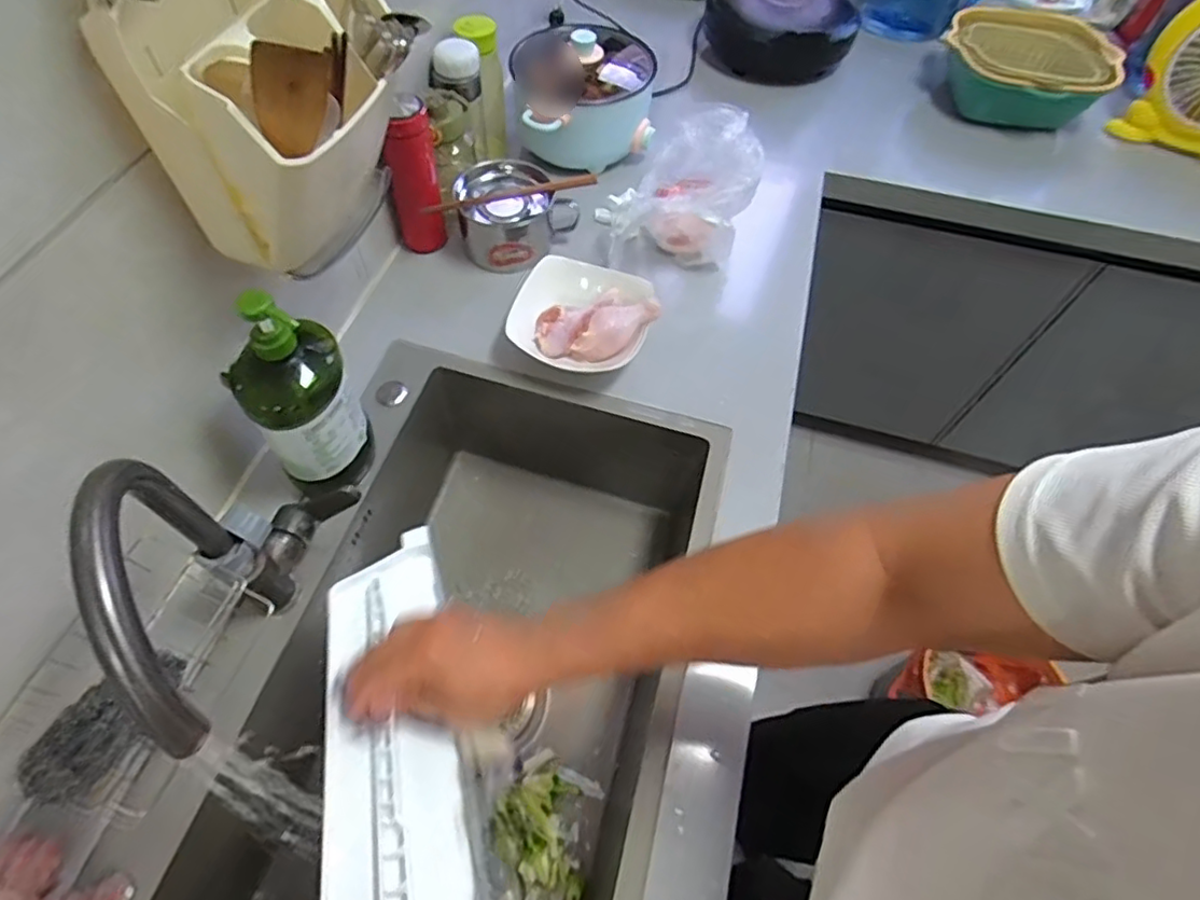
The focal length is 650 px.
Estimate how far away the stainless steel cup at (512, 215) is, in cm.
93.2
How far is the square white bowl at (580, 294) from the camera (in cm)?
84.9
